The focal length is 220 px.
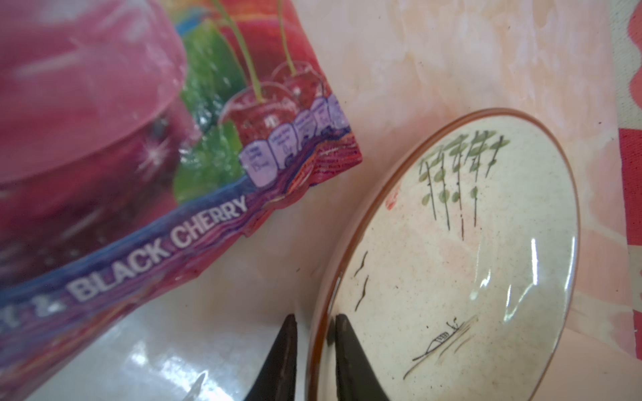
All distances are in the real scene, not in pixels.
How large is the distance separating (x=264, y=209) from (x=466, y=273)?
13.1 cm

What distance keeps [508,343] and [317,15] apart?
0.208m

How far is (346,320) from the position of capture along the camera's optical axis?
8.8 centimetres

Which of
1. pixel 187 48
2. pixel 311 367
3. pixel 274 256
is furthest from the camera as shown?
pixel 274 256

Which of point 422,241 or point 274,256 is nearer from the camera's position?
point 274,256

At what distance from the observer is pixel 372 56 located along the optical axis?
3.89 inches

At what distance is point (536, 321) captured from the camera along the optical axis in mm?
142

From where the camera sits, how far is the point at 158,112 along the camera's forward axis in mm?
47

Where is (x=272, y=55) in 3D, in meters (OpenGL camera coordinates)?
(-0.011, 0.032, -0.055)

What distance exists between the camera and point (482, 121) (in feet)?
0.281

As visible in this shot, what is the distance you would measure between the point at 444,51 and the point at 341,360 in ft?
0.456

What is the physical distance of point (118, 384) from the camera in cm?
7.5

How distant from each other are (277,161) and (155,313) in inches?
2.58

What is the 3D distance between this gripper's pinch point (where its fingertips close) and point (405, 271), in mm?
51

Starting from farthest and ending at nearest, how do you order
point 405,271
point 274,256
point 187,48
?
point 405,271, point 274,256, point 187,48

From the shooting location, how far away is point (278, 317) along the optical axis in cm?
9.6

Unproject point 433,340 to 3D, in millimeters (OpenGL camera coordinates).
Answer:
(68, -79, -132)

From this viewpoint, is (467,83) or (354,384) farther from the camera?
(467,83)

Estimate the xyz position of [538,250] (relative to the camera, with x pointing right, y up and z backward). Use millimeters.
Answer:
(138, -32, -140)

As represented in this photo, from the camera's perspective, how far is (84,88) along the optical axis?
1.60 inches

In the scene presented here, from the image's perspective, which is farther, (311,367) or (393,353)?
(393,353)

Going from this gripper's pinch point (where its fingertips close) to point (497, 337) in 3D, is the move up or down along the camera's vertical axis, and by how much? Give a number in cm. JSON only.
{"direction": "down", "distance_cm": 3.7}

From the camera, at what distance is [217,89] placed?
5.1cm

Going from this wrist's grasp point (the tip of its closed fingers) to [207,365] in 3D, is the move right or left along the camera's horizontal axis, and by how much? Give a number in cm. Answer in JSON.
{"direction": "left", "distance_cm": 4.2}

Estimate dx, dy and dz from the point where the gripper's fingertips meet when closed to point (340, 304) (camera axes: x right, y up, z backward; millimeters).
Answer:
(10, 5, -5)

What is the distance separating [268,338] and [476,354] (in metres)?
0.142

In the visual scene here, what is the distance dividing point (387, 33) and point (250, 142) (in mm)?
85
